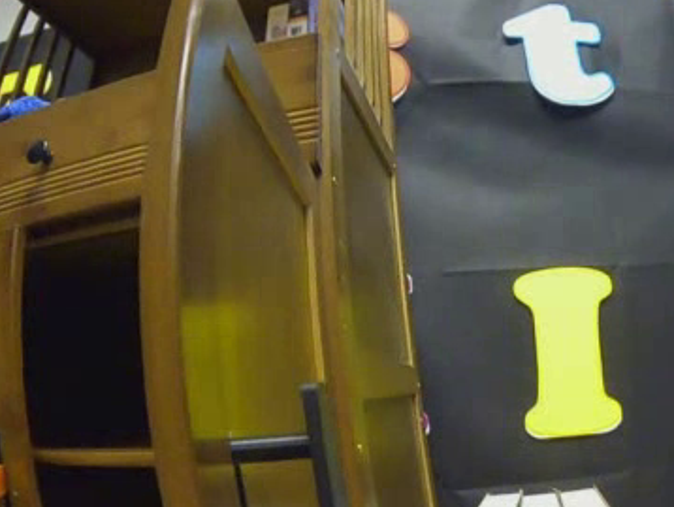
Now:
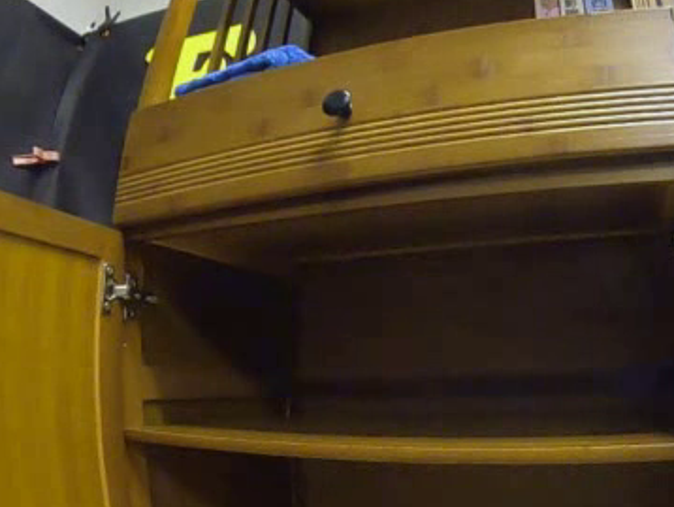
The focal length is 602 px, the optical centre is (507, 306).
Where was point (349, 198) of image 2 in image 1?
[51, 235]
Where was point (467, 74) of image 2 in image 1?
[139, 116]
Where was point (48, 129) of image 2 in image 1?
out of view
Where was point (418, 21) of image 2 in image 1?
hidden
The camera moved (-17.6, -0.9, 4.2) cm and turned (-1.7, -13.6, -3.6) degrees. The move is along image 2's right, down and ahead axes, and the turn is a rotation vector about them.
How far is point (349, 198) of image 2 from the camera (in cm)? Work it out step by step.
In image 1: (51, 235)
Lens distortion: too large to triangulate
Depth ≈ 49.2 cm
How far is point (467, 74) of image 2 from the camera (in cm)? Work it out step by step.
In image 1: (139, 116)
Lens distortion: too large to triangulate
Depth ≈ 47.1 cm
